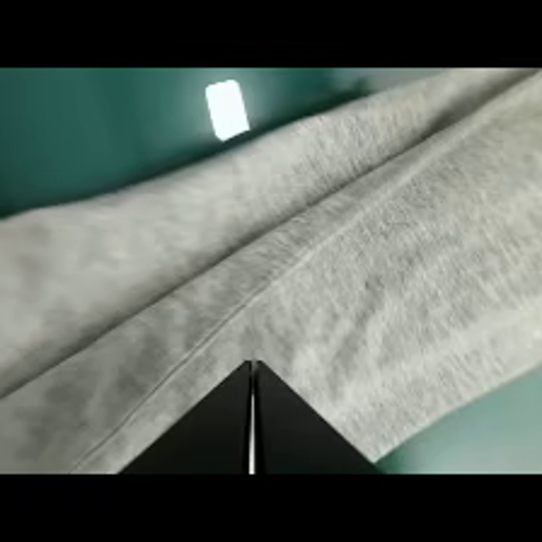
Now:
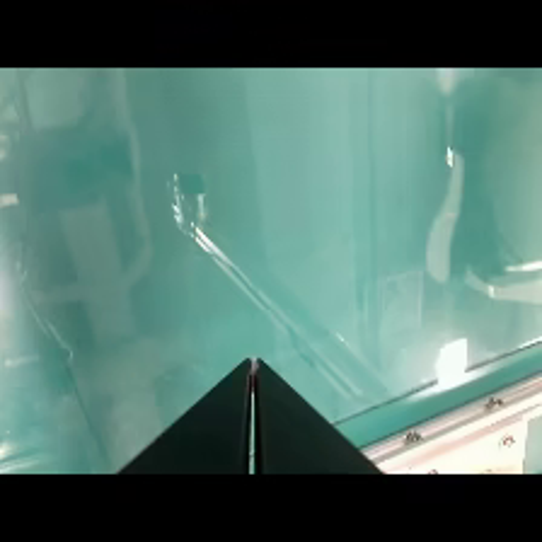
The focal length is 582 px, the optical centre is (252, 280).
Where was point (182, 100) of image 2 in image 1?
out of view
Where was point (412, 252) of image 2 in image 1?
out of view
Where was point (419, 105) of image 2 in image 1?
out of view
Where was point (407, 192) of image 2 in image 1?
out of view
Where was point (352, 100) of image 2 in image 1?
out of view
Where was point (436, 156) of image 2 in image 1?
out of view
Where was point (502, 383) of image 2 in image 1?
out of view
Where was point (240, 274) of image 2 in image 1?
out of view
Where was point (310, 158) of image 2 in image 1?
out of view
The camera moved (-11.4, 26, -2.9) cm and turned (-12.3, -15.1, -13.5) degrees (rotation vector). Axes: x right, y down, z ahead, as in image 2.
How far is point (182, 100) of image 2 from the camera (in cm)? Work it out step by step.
Match in image 1: out of view, so can't triangulate
Depth: about 26.0 cm
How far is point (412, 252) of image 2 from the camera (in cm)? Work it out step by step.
Match in image 1: out of view, so can't triangulate
Depth: about 34.0 cm
